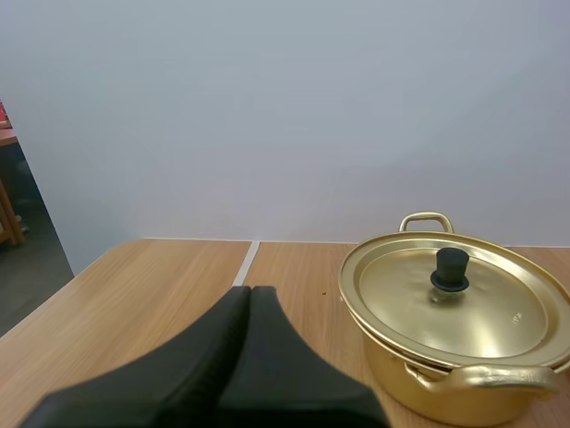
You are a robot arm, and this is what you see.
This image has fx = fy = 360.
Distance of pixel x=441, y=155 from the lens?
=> 43.3cm
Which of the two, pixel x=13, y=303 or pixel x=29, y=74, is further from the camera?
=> Pixel x=13, y=303
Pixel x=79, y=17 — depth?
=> 43.1cm
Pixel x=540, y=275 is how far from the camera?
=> 28.4cm
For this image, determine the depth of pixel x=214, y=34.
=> 41.6cm
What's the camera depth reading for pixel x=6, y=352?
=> 34.6cm
